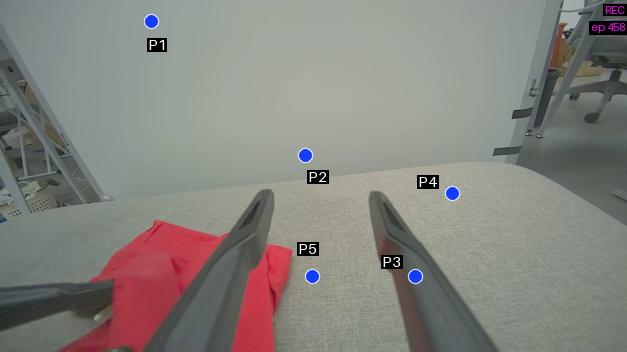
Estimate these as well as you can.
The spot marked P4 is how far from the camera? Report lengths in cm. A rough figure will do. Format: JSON {"answer_cm": 34}
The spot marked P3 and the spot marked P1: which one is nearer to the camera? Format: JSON {"answer": "spot marked P3"}
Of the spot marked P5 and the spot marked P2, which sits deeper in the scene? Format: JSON {"answer": "spot marked P2"}
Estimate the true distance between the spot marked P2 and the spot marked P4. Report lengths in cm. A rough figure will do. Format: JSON {"answer_cm": 36}
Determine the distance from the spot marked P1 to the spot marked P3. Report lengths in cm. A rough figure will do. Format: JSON {"answer_cm": 67}
